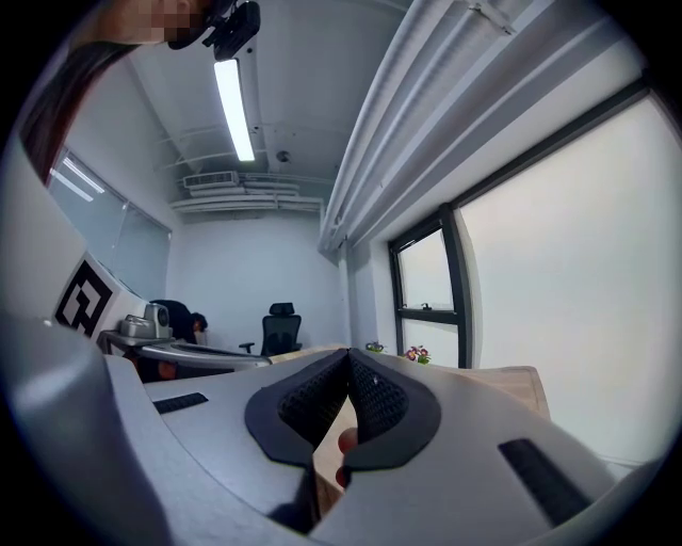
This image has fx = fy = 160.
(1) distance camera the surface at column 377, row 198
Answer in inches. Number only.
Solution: 56.8
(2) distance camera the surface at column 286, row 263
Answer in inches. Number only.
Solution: 104.7
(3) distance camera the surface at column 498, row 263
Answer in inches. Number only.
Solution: 31.9
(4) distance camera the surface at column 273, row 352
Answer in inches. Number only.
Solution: 69.6
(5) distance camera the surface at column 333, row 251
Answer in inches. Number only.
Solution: 115.7
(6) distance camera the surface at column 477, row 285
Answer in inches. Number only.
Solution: 38.0
